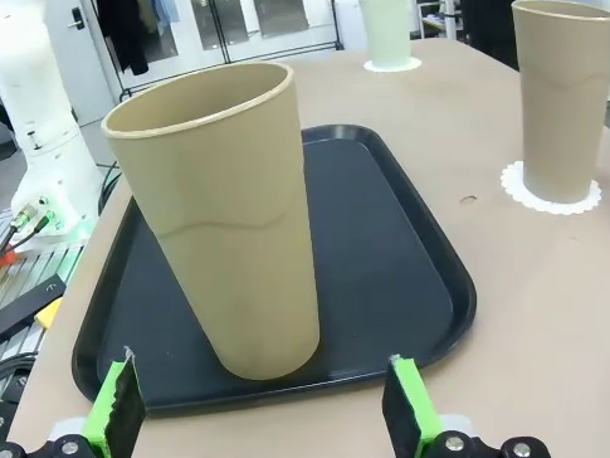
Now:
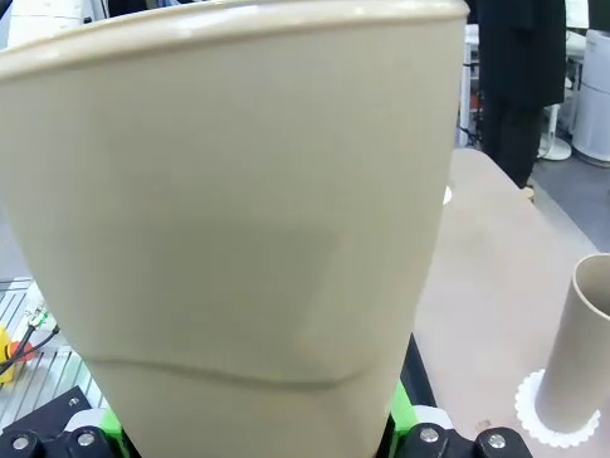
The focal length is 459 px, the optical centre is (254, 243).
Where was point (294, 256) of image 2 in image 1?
out of view
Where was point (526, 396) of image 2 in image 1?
[513, 178]
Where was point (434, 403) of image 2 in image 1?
[407, 180]
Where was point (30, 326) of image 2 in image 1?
[12, 227]
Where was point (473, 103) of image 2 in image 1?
hidden
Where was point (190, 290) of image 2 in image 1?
out of view
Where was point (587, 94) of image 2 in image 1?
hidden
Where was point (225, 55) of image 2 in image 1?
out of view
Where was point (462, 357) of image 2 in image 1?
[436, 155]
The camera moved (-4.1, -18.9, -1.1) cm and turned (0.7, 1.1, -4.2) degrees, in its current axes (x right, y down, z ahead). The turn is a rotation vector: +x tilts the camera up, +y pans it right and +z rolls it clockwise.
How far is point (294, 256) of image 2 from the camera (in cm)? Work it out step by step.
In image 1: out of view, so can't triangulate
Depth by eye ≈ 6.0 cm
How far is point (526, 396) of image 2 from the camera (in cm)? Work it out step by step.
In image 1: (513, 178)
Lens distortion: too large to triangulate
Depth by eye ≈ 38.0 cm
